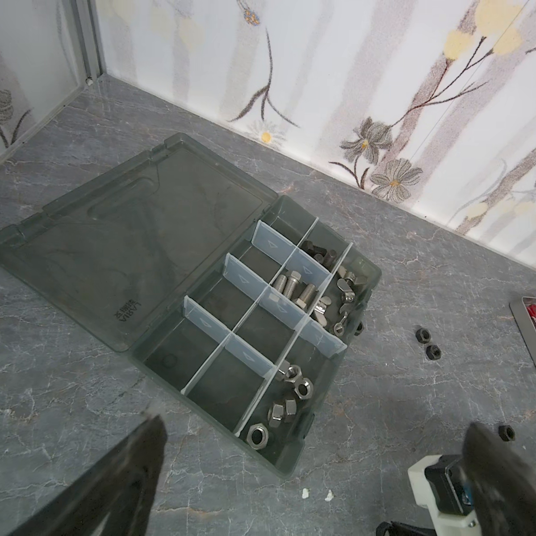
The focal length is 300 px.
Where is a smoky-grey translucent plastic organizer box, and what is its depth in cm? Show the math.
Pixel: (158, 252)
Endpoints: (132, 362), (266, 186)
Size in pixels = sqrt((266 - 132)**2 + (362 - 186)**2) = 221 px
Actual size ~ 30.3 cm
Depth = focal length * actual size / size in pixels = 300 * 30.3 / 221 = 41.1 cm
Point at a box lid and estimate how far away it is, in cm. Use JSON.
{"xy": [114, 250], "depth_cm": 37.8}
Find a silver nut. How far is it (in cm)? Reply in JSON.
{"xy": [257, 436], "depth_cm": 33.7}
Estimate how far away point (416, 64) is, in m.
0.486
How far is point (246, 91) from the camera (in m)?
0.546
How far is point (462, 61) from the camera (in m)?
0.477
